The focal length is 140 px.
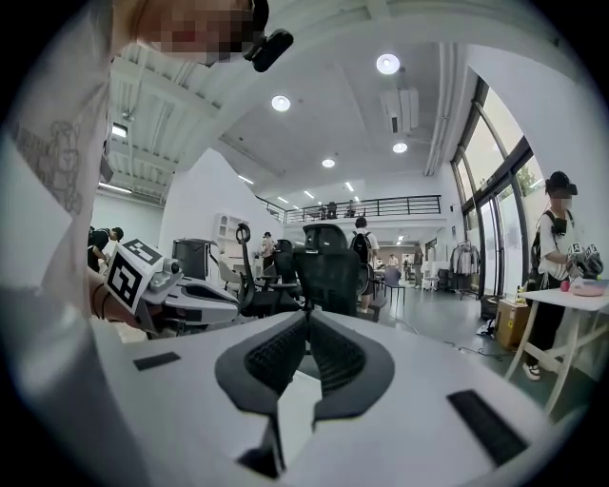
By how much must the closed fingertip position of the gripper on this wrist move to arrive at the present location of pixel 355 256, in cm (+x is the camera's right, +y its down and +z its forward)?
(24.3, 1.6, 59.3)

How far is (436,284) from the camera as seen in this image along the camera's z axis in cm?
386.2

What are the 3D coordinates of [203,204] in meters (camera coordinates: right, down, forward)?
(-2.445, -0.898, 2.870)

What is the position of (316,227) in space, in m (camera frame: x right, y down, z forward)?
(0.048, -0.085, 0.825)

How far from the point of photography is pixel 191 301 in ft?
0.484

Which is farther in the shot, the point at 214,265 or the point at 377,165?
the point at 377,165

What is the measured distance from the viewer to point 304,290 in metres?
1.033

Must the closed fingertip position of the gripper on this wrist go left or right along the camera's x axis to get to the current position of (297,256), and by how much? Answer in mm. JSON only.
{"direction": "left", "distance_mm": 68}

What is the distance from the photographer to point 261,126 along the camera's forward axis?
4385mm

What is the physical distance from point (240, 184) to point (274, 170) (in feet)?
12.793

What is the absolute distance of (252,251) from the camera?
14.587 feet

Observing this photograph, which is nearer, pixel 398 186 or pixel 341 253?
pixel 341 253

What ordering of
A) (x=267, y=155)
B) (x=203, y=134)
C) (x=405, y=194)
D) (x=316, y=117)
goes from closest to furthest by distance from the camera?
(x=203, y=134) → (x=316, y=117) → (x=405, y=194) → (x=267, y=155)

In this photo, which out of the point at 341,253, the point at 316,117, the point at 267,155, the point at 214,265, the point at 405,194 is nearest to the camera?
the point at 341,253

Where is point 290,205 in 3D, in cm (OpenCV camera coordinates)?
(-102.2, -214.7, 826.6)

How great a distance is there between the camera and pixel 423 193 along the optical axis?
473.0 centimetres

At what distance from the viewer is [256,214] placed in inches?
185.89

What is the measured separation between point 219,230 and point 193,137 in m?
2.287

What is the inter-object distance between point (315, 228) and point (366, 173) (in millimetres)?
6524

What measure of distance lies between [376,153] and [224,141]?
6499 mm

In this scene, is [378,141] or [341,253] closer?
[341,253]

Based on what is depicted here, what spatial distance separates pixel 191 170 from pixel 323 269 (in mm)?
3410

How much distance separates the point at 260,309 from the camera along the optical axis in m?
1.174

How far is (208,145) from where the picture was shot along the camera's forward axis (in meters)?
1.541

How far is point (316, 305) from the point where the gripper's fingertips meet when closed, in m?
0.849

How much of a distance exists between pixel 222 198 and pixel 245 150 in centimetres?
382.1

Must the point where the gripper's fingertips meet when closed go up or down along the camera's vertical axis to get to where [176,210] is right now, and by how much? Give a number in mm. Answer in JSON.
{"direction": "up", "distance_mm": 662}
